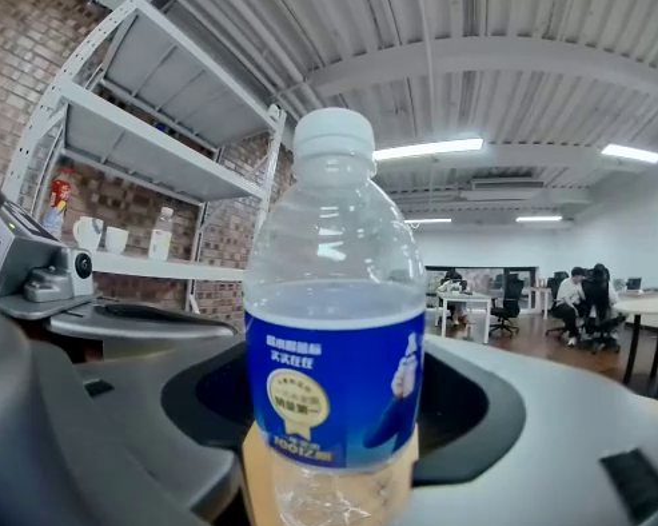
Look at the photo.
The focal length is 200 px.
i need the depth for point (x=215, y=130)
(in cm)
94.0 centimetres
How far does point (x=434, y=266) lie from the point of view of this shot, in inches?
160.2 inches
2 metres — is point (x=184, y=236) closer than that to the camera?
yes
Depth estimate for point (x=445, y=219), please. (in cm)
371.8 centimetres
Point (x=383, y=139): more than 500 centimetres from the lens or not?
no
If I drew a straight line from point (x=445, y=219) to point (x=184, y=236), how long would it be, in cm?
428.4 centimetres
